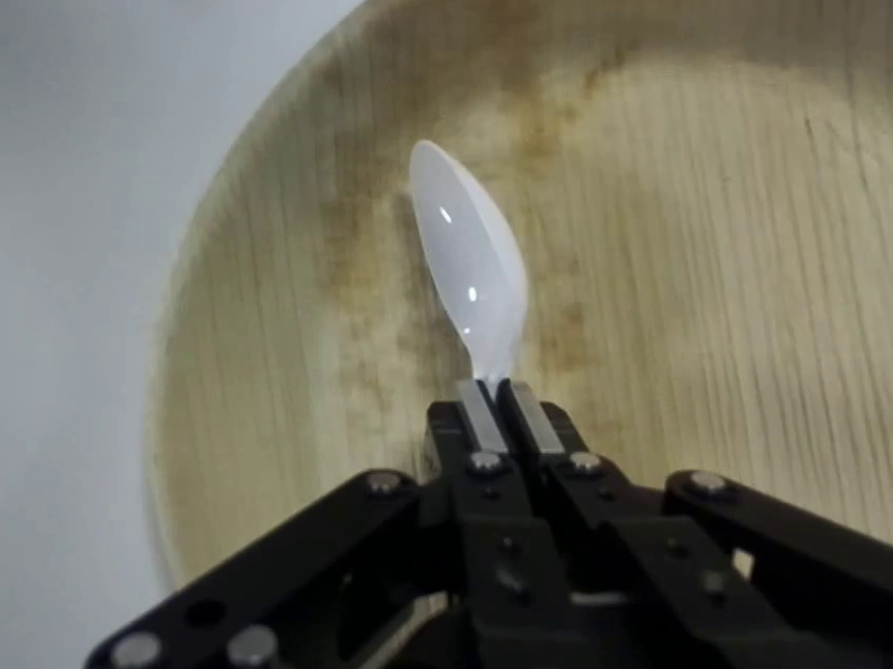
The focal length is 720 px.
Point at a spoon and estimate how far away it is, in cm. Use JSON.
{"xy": [471, 264], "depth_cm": 17.2}
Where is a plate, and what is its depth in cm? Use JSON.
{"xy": [247, 387], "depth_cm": 19.2}
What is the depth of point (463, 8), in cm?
15.4
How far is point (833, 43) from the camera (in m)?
0.162
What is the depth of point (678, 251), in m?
0.182
